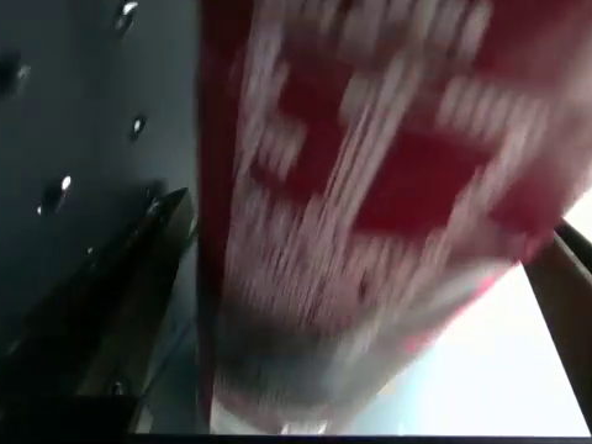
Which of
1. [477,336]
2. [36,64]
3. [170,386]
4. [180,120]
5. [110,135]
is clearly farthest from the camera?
[477,336]

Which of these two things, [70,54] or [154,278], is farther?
[154,278]

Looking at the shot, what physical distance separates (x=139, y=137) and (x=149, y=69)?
0.015m

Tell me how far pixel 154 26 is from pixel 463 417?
0.185 meters

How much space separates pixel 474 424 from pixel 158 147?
171 millimetres

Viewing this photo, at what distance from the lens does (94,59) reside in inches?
2.76

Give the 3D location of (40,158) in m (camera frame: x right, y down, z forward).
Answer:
(-0.042, -0.010, 0.068)

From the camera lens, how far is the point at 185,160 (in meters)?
0.113

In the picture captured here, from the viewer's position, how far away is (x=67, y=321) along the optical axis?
0.077m

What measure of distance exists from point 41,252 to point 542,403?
0.214m

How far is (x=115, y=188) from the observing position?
0.295ft

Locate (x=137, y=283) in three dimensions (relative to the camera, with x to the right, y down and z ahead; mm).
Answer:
(-34, 13, 89)

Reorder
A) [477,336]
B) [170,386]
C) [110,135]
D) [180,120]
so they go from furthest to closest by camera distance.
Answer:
[477,336]
[170,386]
[180,120]
[110,135]

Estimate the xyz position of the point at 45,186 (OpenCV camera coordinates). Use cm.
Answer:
(-4.3, -0.6, 7.2)

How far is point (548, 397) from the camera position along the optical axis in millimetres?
188

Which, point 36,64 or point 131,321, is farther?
point 131,321

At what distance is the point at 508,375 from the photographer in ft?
0.622

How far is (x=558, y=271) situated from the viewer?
0.310 ft

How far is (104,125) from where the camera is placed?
0.079 metres

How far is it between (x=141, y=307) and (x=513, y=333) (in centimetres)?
19.3

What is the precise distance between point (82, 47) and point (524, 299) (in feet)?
0.789

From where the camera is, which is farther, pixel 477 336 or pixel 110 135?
pixel 477 336

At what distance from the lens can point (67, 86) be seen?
6.7 centimetres
